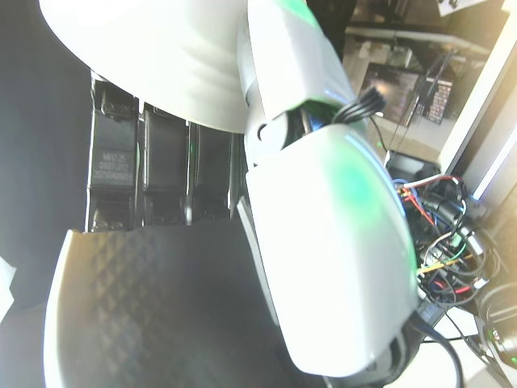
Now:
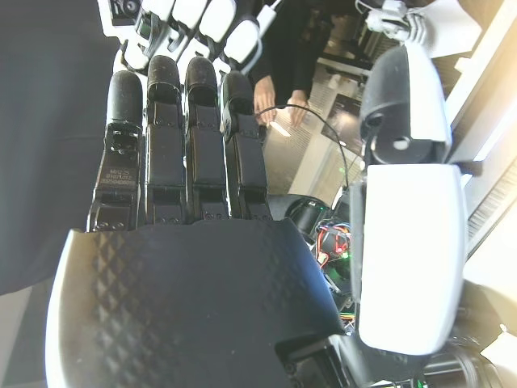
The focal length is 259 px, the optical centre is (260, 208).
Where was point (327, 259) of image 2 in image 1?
hidden
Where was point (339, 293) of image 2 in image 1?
hidden
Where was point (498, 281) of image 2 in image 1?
out of view
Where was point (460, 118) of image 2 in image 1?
[513, 58]
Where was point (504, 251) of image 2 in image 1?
out of view
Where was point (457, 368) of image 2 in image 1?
out of view
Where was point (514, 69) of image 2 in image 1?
out of view
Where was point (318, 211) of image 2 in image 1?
hidden
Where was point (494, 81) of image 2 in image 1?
out of view
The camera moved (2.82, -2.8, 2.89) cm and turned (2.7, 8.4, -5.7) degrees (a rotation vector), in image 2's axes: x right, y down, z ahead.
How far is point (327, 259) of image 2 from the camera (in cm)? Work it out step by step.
In image 1: hidden, so can't triangulate
Depth ~ 37.0 cm
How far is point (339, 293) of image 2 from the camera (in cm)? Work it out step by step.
In image 1: hidden, so can't triangulate
Depth ~ 34.4 cm
